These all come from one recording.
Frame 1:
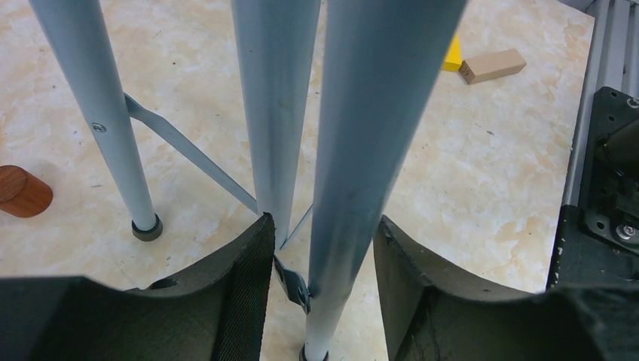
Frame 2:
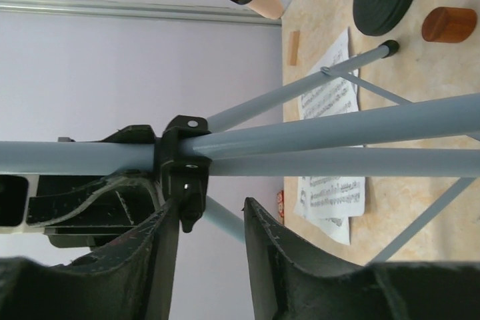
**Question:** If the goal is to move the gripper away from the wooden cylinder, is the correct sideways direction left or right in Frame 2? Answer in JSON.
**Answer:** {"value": "left"}

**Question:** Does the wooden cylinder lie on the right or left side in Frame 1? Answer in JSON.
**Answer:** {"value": "left"}

